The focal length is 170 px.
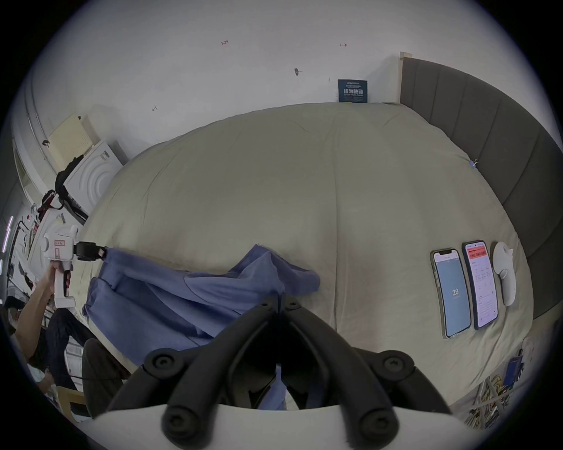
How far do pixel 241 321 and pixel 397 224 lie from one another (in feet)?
0.922

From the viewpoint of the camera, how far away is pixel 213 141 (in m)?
0.588

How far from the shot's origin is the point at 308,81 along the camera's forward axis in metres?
0.679

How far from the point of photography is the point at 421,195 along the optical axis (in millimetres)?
259

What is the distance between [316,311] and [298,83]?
1.024 m

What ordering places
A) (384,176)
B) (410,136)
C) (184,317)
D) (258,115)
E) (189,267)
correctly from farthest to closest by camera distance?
(258,115), (410,136), (384,176), (189,267), (184,317)

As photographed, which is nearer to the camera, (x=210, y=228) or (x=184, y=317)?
(x=184, y=317)

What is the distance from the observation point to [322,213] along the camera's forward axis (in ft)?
0.931

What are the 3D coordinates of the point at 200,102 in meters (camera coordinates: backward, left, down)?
(-0.768, 0.504, -0.766)

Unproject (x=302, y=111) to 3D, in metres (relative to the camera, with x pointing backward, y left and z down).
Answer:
(-0.612, -0.092, -0.493)

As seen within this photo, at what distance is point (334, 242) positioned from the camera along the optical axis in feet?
0.820

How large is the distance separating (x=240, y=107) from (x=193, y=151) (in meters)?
0.496

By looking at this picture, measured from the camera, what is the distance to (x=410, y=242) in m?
0.220

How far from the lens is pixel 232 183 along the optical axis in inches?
14.93

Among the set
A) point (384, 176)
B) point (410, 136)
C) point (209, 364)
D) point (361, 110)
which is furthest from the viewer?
point (361, 110)

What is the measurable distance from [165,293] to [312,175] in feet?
1.214

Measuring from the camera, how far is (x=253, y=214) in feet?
1.018

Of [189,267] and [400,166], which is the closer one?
[189,267]

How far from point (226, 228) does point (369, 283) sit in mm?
259

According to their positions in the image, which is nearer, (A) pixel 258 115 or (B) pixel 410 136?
(B) pixel 410 136

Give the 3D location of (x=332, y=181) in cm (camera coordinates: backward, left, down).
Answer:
(-32.2, -10.4, -9.0)

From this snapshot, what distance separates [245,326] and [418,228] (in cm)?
30.4

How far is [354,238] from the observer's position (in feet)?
0.811
